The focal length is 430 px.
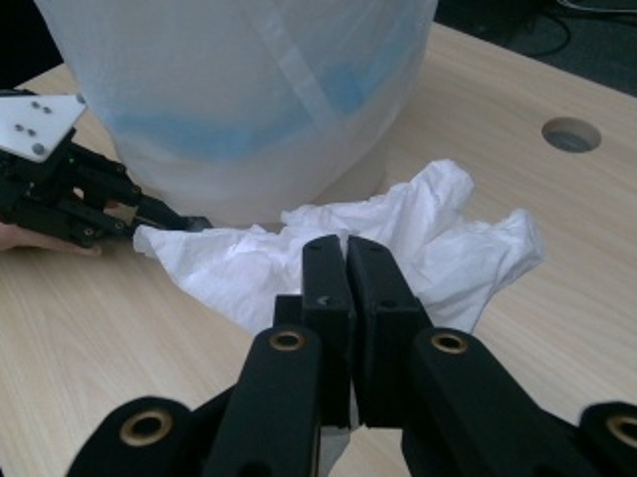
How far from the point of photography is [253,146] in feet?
0.735

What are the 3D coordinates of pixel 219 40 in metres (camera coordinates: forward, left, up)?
(0.177, 0.041, 0.082)

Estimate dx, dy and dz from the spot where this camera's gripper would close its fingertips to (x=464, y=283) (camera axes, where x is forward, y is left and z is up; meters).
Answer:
(0.006, -0.036, -0.006)

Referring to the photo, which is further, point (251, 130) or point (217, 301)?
point (251, 130)

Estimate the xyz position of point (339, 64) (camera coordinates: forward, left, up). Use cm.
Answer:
(20.9, -1.0, 8.4)

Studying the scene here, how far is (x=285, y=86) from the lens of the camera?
0.664 feet

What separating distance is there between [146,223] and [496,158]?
0.310 meters

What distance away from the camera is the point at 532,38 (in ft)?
5.474

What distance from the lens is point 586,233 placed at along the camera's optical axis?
345 millimetres

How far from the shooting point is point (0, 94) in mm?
269

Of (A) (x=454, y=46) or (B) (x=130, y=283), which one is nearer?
(B) (x=130, y=283)

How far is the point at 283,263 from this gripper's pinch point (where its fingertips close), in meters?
0.023

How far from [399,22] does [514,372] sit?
0.225 m

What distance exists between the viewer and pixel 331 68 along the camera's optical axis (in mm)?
208

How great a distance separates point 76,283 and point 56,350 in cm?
6.0

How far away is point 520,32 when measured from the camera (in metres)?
1.698

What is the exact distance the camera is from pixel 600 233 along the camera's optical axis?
1.129 feet

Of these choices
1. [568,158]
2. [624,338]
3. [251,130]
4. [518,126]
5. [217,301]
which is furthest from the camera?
[518,126]

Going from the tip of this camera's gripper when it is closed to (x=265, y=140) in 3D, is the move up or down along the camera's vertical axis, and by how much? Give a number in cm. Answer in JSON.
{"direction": "up", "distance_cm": 5.7}

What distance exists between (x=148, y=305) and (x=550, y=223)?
0.327 metres

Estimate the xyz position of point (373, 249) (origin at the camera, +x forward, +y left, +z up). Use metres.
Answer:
(0.102, -0.013, -0.003)

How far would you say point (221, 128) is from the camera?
214 mm

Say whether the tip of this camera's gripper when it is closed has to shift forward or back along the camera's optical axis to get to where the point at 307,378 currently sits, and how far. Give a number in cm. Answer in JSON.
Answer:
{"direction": "back", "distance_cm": 5.2}

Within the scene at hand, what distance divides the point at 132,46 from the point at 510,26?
73.28 inches

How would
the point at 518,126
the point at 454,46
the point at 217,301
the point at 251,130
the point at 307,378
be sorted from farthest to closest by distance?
the point at 454,46 > the point at 518,126 > the point at 251,130 > the point at 217,301 > the point at 307,378

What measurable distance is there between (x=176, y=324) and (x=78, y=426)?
0.092 m

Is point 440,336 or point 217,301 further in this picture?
point 217,301
